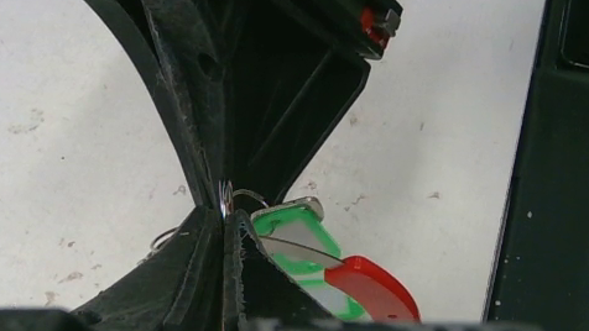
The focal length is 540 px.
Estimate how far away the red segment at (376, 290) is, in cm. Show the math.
Actual span ≈ 1.4 cm
Edge pixels: (363, 306), (390, 274)
Apparent span = √((390 − 363)² + (306 − 274)²) = 42 px
Depth = focal length × actual span ÷ apparent span = 540 × 1.4 ÷ 42 = 18.0 cm
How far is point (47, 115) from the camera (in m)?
0.367
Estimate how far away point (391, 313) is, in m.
0.180
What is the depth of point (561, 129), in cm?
32.7
